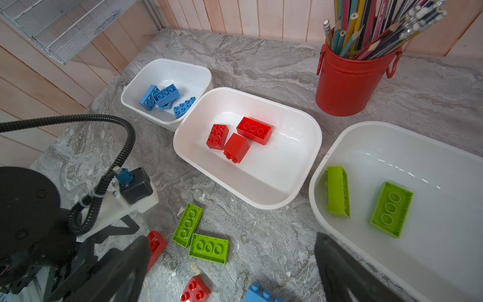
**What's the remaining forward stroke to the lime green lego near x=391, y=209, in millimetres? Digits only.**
114

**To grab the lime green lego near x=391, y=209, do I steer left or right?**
right

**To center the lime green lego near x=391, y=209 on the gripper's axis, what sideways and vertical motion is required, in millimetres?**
219 right, then 86 down

